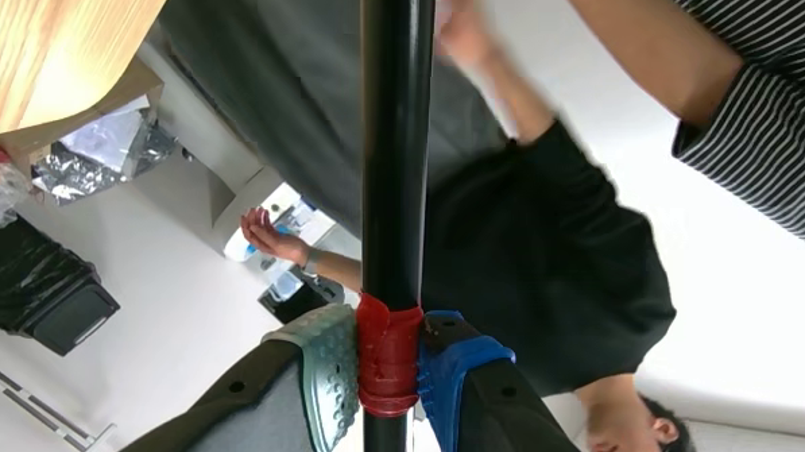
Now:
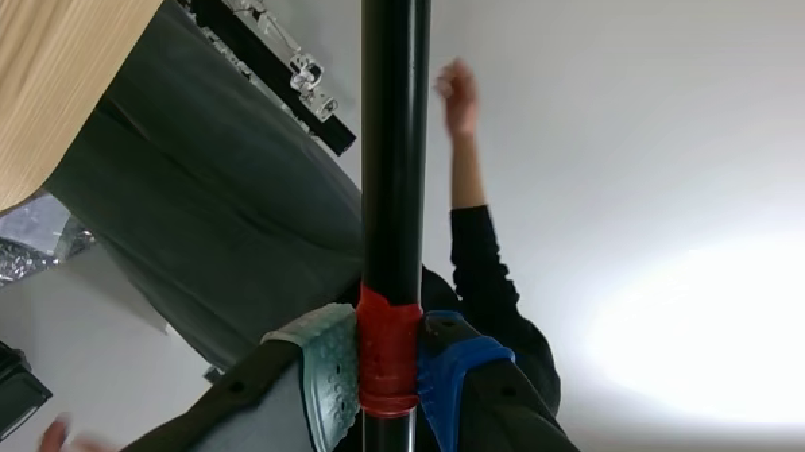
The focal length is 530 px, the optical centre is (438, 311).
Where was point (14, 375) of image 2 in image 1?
[85, 286]
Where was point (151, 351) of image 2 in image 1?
[210, 272]
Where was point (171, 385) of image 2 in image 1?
[228, 306]
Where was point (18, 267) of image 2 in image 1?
[88, 182]
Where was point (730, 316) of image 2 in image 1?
[803, 278]
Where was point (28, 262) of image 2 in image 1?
[98, 178]
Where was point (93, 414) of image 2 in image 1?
[156, 328]
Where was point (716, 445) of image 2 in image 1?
[768, 411]
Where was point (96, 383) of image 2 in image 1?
[159, 299]
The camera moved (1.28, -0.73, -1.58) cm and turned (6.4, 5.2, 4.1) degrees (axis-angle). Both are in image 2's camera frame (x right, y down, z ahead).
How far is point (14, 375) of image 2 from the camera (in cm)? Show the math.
Match in image 1: (85, 286)
Lens distortion: too large to triangulate
Estimated depth ≈ 176.9 cm
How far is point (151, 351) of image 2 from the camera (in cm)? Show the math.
Match in image 1: (210, 272)
Lens distortion: small
Without the rotation = (210, 272) rotated by (-6.4, -5.2, -4.1) degrees = (150, 350)
Parallax in x = 150 - 151 = -1 px, too small to triangulate
Estimated depth ≈ 220.3 cm
